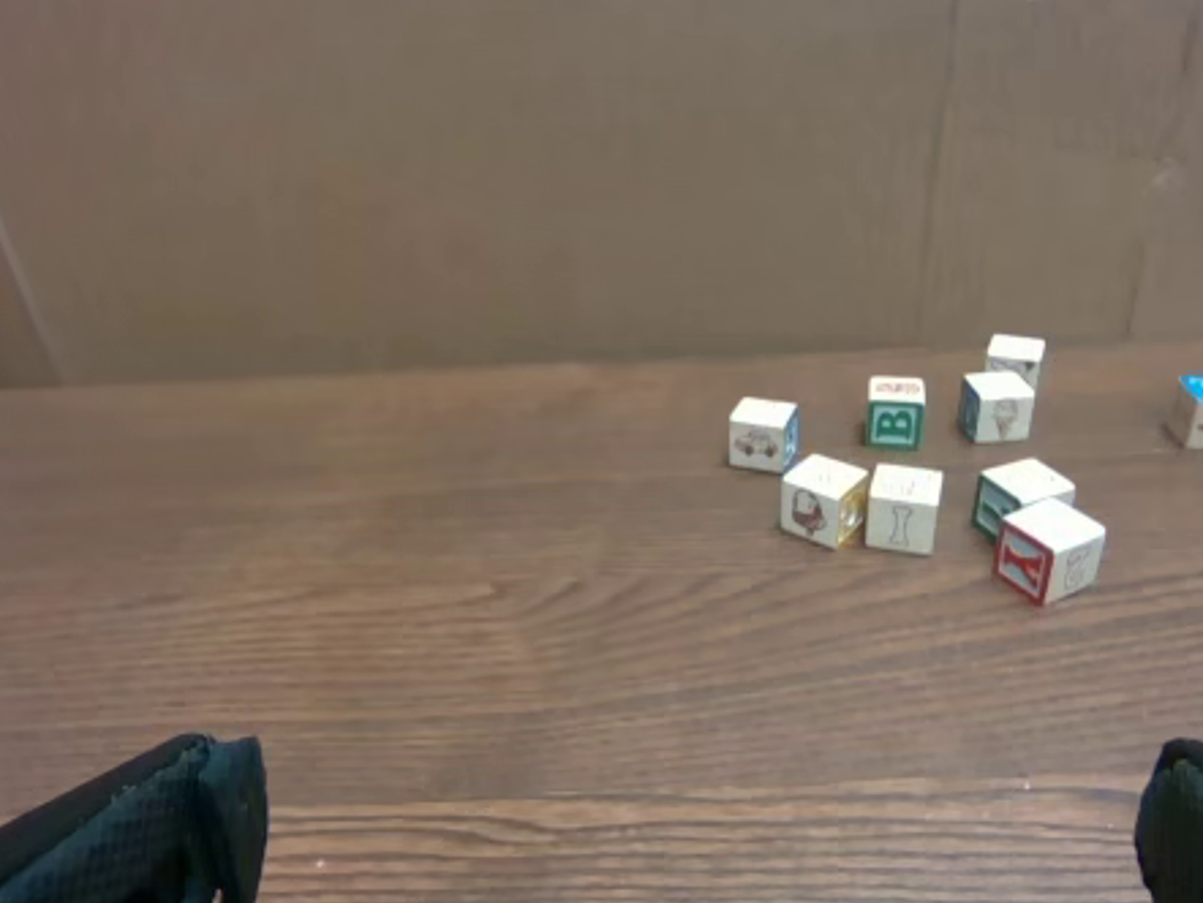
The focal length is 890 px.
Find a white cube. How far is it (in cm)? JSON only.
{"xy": [823, 490], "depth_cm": 40.3}
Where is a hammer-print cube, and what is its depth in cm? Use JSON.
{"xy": [896, 393], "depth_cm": 48.0}
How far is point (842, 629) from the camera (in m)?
0.36
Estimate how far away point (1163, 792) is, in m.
0.09
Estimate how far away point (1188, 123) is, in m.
0.53
